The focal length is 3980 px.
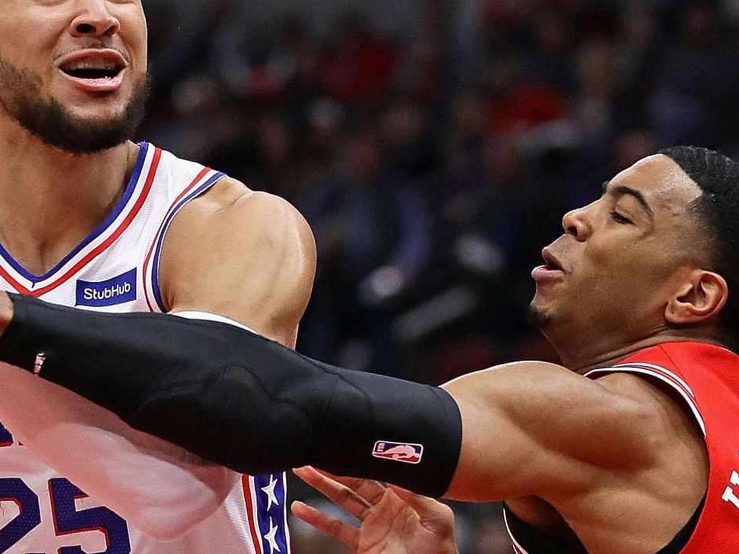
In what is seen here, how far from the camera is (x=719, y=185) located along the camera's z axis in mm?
7977

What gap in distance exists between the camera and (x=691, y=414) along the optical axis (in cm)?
747

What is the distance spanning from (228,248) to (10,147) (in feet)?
2.58

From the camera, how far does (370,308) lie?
940 inches

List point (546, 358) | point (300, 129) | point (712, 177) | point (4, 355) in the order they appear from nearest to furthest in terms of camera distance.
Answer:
point (4, 355)
point (712, 177)
point (546, 358)
point (300, 129)

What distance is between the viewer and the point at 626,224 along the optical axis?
800 cm

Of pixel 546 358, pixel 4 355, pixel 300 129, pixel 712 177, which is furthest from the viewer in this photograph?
pixel 300 129

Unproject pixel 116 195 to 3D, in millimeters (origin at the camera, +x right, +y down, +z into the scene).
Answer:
(-535, -173, 8407)

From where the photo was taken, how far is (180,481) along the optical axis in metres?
6.96

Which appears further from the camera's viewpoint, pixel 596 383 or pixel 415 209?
pixel 415 209

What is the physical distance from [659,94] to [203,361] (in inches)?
822

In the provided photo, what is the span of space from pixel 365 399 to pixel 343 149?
20317mm

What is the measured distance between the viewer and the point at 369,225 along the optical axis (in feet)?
83.1

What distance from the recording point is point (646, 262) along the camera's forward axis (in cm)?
791

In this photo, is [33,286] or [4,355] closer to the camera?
[4,355]

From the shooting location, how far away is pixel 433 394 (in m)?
7.25

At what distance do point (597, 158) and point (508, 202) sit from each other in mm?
1841

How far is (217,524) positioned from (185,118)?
2645cm

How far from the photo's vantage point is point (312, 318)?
79.8 ft

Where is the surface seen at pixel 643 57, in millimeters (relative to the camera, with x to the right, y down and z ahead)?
(1894, -1519, 27626)

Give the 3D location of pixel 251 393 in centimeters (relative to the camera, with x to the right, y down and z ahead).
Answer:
(-20, 20, 689)

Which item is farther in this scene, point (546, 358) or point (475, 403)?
point (546, 358)

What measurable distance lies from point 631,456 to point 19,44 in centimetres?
165
